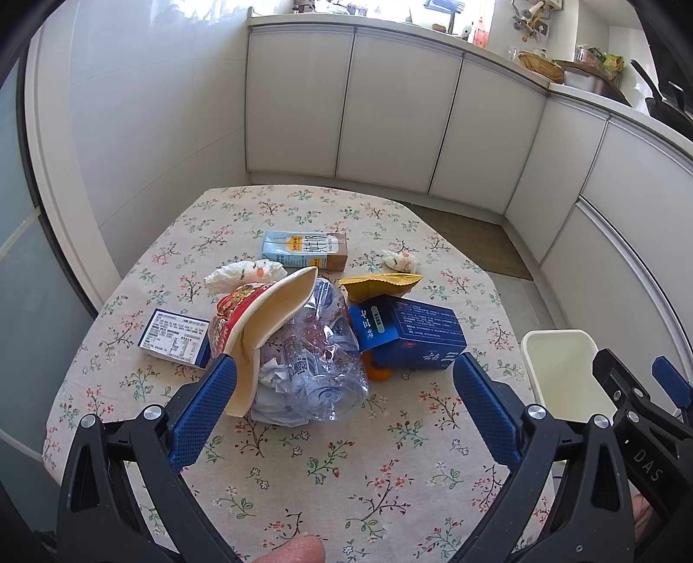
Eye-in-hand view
Determine whether the light-blue drink carton located at x=304, y=250 is located at a distance greater than 0.2 m from the camera.
Yep.
Tell me the distance between the camera and point x=120, y=337. Use metres.
About 0.250 m.
Estimate the distance between the camera and point x=206, y=112. Use metres.
It's roughly 0.618 m from the lens.
Let me know how far beyond point x=406, y=448 point x=260, y=92 sits along the viewing direction. Use metres.
It's 0.580 m farther away.
Tell me the distance between point x=452, y=194 and the light-blue drink carton located at x=304, y=250. Use metres.
I'd say 0.937 m.
How far from the camera would you say the table located at x=328, y=467 is, in metres?
The table located at x=328, y=467 sits about 0.202 m away.
